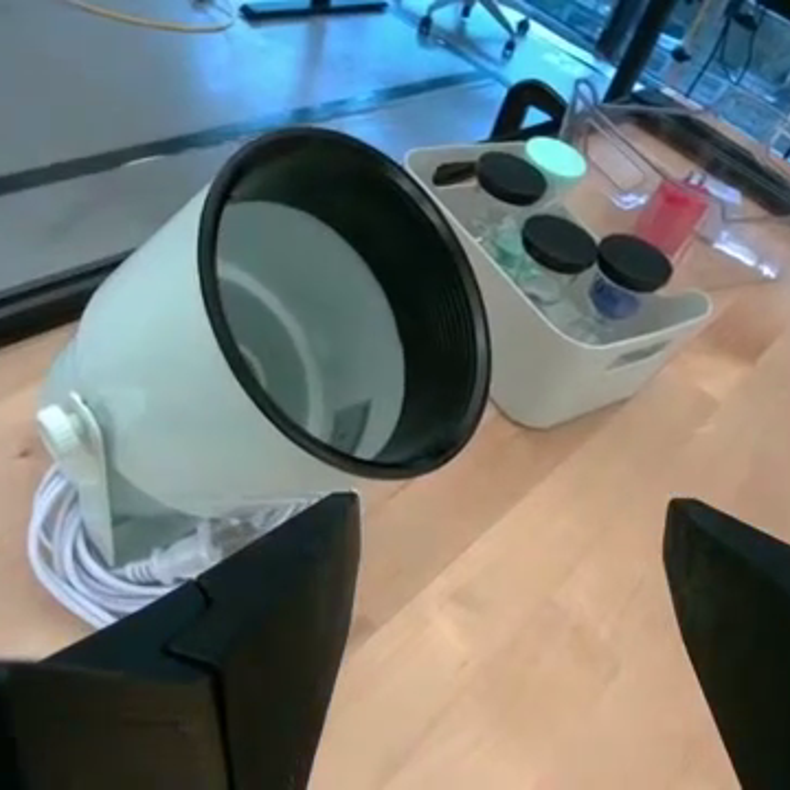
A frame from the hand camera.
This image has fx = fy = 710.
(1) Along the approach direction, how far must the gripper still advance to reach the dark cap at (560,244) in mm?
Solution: Estimated 312 millimetres.
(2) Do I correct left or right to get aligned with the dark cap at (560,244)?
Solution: Right!
